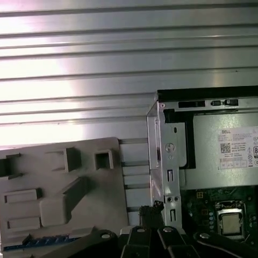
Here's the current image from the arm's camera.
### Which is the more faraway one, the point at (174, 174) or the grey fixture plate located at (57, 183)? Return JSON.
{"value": "grey fixture plate located at (57, 183)"}

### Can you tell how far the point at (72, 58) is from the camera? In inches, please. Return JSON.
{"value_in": 15.1}

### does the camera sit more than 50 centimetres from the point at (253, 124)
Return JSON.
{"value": false}

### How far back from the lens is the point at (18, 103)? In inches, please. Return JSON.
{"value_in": 15.0}

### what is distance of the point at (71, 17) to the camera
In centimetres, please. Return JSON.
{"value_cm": 38.6}

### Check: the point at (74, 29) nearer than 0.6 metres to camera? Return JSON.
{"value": true}

